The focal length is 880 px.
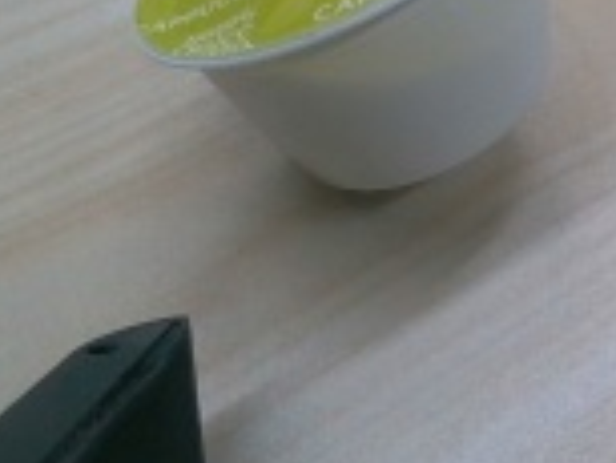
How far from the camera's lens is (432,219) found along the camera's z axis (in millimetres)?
126

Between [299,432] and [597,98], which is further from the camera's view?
[597,98]

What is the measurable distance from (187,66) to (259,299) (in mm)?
35

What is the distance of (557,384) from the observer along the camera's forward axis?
10.9cm

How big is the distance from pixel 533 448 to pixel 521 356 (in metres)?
0.01

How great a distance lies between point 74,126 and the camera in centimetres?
14.4

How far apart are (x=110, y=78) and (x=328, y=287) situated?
5.4 centimetres

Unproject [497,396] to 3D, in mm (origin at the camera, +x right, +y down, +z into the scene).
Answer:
(24, 21, 109)

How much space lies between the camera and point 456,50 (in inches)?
3.94

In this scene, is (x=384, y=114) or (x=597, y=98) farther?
(x=597, y=98)

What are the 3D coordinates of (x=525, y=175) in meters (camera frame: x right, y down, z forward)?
(0.032, -0.008, 0.128)

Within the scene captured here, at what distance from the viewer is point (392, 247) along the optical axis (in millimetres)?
124

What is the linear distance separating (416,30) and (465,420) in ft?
0.16

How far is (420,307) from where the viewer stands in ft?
0.39

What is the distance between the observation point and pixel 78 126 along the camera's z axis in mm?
144

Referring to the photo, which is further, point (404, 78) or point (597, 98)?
point (597, 98)

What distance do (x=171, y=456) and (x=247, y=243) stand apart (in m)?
0.05

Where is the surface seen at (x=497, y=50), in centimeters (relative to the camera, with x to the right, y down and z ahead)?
(2.3, -2.1, 10.4)

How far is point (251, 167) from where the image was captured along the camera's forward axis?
0.14 metres

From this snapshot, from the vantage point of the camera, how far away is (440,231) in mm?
124

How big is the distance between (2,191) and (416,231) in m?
0.06
